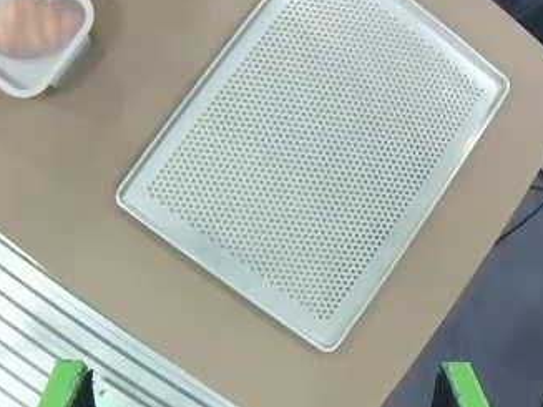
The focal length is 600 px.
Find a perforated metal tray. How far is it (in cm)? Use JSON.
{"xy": [299, 168], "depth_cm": 68.6}
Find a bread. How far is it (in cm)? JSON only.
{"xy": [25, 27], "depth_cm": 61.4}
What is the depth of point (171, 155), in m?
0.67
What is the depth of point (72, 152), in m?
0.66
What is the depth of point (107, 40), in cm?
66.4
